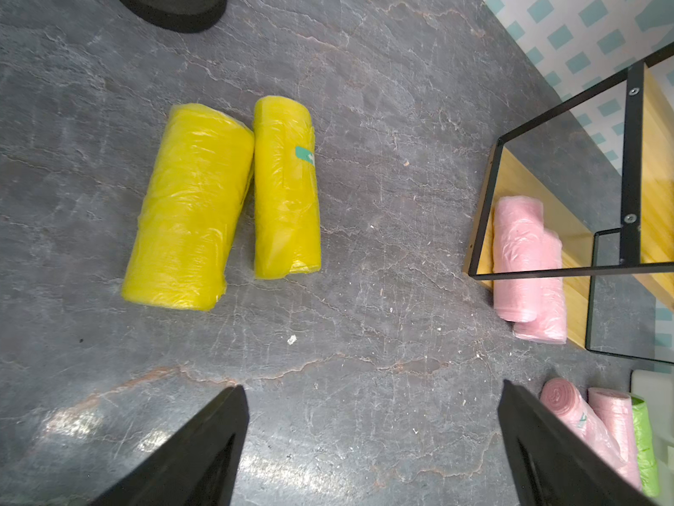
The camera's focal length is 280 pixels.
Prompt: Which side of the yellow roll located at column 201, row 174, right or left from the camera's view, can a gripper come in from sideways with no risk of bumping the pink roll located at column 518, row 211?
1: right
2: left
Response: 2: left

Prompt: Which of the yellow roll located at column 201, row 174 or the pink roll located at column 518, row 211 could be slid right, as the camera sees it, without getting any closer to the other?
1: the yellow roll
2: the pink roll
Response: 2: the pink roll

